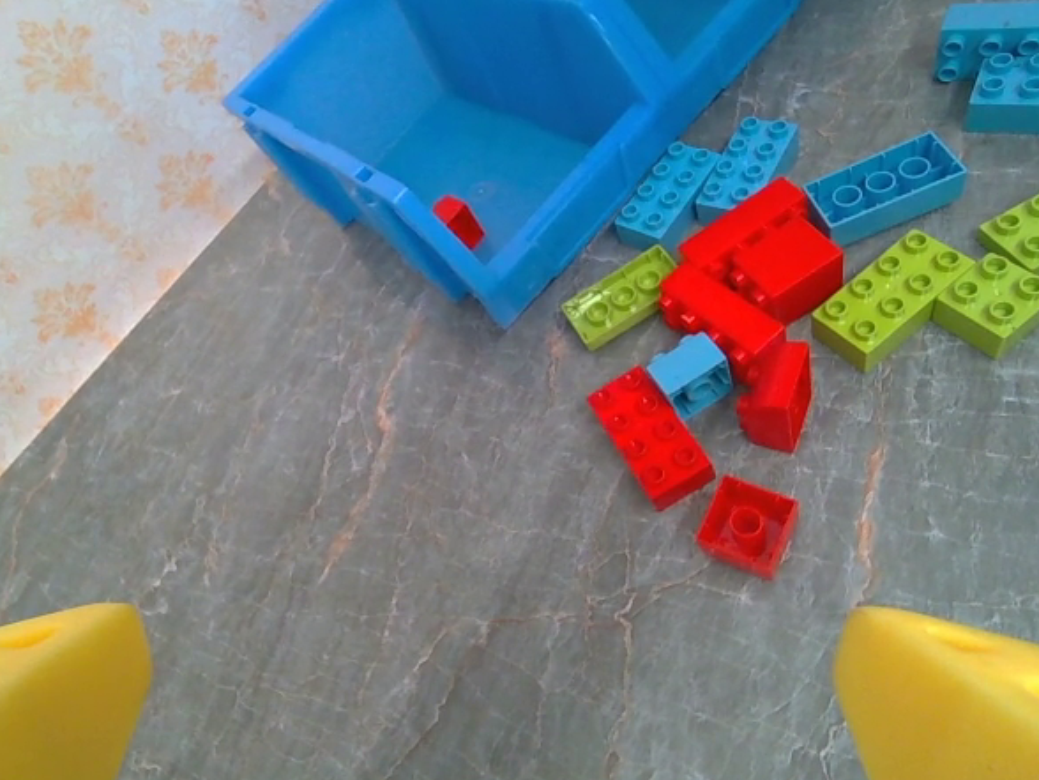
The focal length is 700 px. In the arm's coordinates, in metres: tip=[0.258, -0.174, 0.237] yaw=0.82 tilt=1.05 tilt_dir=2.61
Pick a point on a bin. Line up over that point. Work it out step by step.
Bin: pixel (366, 184)
Spot straight below the gripper: (706, 750)
Gap right in the image ≈ -0.110 m
Gap up in the image ≈ 0.248 m
Image right, in the arm's axes = (cos(yaw), sin(yaw)) = (cos(0.82), sin(0.82)) = (0.682, 0.731)
Image up, in the arm's axes = (-sin(yaw), cos(yaw)) = (-0.731, 0.682)
Move = gap right × image right + gap up × image up = -0.110 × (0.682, 0.731) + 0.248 × (-0.731, 0.682) = (-0.256, 0.089) m
Target = tip + move = (0.258, -0.174) + (-0.256, 0.089) = (0.002, -0.085) m
Distance to move = √((-0.256)² + 0.089²) = 0.271 m
Already lined up (within 0.02 m)? 0.271 ≥ 0.02, so no
